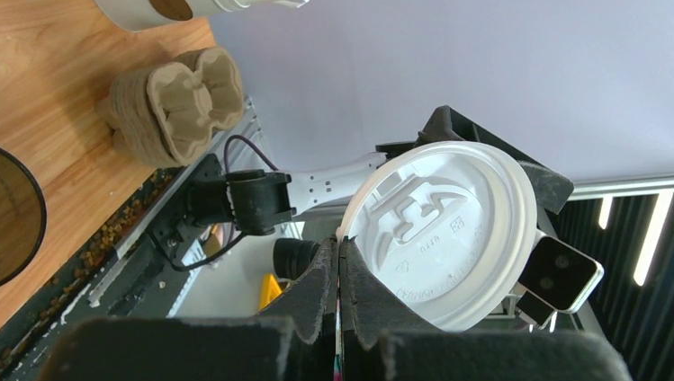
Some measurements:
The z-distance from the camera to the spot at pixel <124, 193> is 451 millimeters.
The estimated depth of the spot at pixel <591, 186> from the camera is 808 millimeters.
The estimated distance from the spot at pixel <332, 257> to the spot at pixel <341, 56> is 677 millimeters.
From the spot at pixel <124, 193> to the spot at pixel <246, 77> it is 410 millimeters.
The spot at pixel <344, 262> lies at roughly 112 millimeters from the camera.
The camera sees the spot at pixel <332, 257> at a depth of 117 millimeters.
